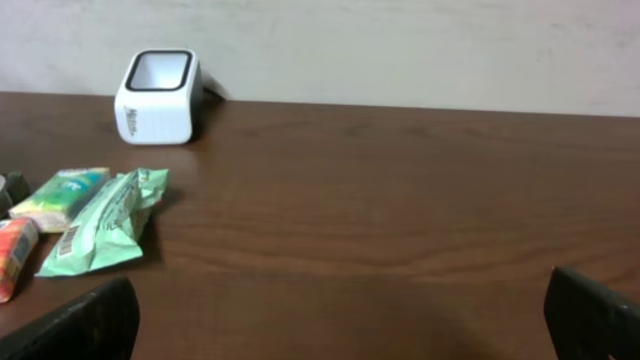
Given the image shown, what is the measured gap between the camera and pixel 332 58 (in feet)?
1.89

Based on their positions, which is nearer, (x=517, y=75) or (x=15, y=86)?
(x=517, y=75)

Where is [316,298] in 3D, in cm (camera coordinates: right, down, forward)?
(-0.2, 8.9, 30.3)

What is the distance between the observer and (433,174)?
447mm

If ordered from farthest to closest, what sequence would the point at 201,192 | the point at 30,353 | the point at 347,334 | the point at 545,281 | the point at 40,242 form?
1. the point at 201,192
2. the point at 40,242
3. the point at 545,281
4. the point at 347,334
5. the point at 30,353

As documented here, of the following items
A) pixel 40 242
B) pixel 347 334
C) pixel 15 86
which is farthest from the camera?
pixel 15 86

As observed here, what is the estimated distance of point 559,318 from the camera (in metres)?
0.09

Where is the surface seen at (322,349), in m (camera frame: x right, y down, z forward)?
(0.002, 0.112, 0.267)

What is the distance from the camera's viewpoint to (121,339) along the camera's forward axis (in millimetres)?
89

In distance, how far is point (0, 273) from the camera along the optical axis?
0.29 metres

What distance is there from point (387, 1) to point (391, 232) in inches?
13.06

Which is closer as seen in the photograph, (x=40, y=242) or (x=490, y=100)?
(x=40, y=242)

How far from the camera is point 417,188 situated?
0.42 m

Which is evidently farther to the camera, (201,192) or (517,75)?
(517,75)

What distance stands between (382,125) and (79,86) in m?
0.47

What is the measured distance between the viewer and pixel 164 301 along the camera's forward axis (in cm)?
30.0

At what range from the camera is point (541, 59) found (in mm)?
552

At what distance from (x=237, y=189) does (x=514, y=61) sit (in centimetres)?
43.0

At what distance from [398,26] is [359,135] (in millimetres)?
165

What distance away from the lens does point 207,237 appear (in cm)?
36.0

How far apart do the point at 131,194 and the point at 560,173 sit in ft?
1.48

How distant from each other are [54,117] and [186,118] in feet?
0.76

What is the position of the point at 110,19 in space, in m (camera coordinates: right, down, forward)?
(-0.299, -0.230, 0.569)
